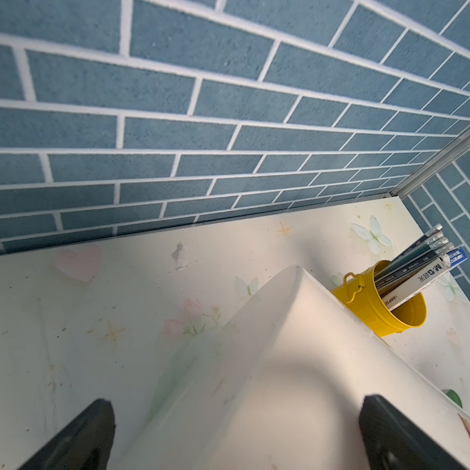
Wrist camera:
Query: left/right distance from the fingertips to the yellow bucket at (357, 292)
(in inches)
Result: 6.7 to the right
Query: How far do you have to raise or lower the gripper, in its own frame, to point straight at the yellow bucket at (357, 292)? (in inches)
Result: 5.1 down
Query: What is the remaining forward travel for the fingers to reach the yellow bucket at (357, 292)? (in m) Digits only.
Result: 0.247
